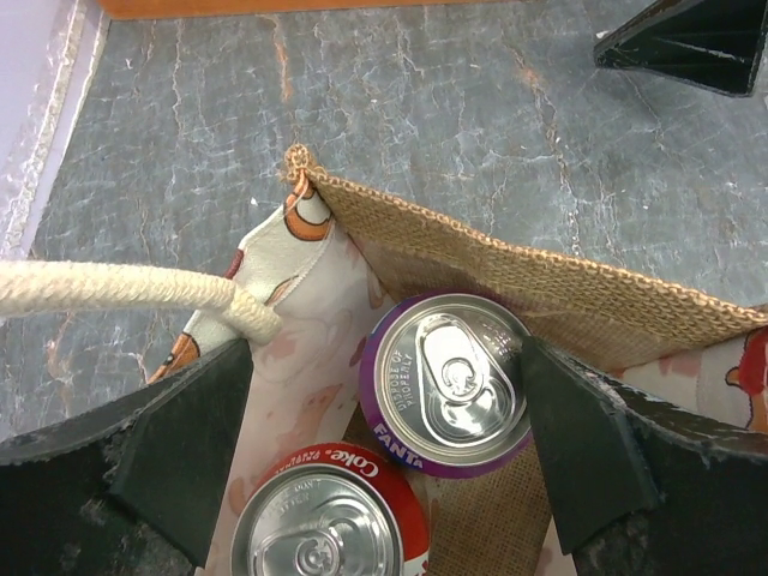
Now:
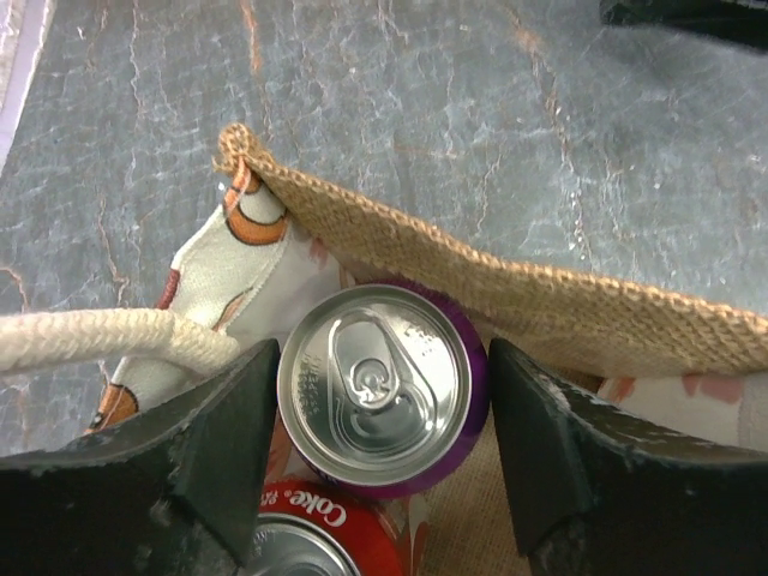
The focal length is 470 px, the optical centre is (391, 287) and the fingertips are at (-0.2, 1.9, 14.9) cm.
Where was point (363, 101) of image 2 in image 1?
[383, 128]
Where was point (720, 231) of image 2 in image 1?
[702, 247]
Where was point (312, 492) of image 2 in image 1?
[350, 452]
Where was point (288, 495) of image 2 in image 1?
[329, 452]
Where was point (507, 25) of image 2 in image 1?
[512, 64]
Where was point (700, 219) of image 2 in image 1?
[683, 236]
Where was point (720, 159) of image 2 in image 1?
[701, 184]
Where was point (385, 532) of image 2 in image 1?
[415, 496]
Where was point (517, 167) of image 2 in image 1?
[521, 188]
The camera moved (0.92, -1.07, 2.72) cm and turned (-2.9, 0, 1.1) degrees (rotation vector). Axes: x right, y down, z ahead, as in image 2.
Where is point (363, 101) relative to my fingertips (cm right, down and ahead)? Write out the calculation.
Match in image 1: (383, 128)
Lens distortion: small
Without the rotation = (383, 128) rotated by (2.9, 0, -1.1) degrees = (380, 101)
Parallax in x = 380 − 363 = 17 px
Pixels from centre = 380 − 391 = -11 px
Depth = (focal length × move right − pixels from centre × move ahead) / parallax = (470 × 0.92 − (-11) × 2.72) / 17 = (432.4 − (-29.92)) / 17 = 462.32 / 17 = 27.2 cm
Right of the camera = (x − centre x) × depth / focal length = (363 − 391) × 27.2 / 470 = -1.6 cm
Down from the camera = (y − centre y) × depth / focal length = (101 − 287) × 27.2 / 470 = -10.8 cm
Offset = (right, down, depth) − fingertips = (-1.6, -10.8, 27.2) − (-0.2, 1.9, 14.9) = (-1.4, -12.7, 12.3) cm
Between the fingers? no
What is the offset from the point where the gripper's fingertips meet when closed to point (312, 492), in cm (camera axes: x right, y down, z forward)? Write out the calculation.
Match in image 1: (350, 452)
Lens distortion: small
Without the rotation = (350, 452) rotated by (2.9, 0, -1.1) degrees = (354, 426)
Parallax in y = 426 − 492 = -66 px
Pixels from centre = 426 − 287 = 139 px
Depth = (focal length × move down − pixels from centre × move ahead) / parallax = (470 × (-1.07) − 139 × 2.72) / (-66) = (-502.9 − 378.08) / (-66) = -880.98 / (-66) = 13.3 cm
Right of the camera = (x − centre x) × depth / focal length = (312 − 391) × 13.3 / 470 = -2.2 cm
Down from the camera = (y − centre y) × depth / focal length = (492 − 287) × 13.3 / 470 = 5.8 cm
Offset = (right, down, depth) − fingertips = (-2.2, 5.8, 13.3) − (-0.2, 1.9, 14.9) = (-2.0, 3.9, -1.6) cm
Between the fingers? maybe
